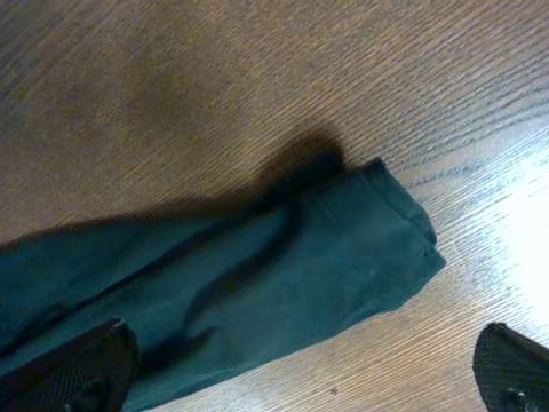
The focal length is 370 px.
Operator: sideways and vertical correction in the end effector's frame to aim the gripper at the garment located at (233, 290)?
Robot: left by 43 millimeters, down by 65 millimeters
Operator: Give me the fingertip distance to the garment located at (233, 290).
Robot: 131 millimeters
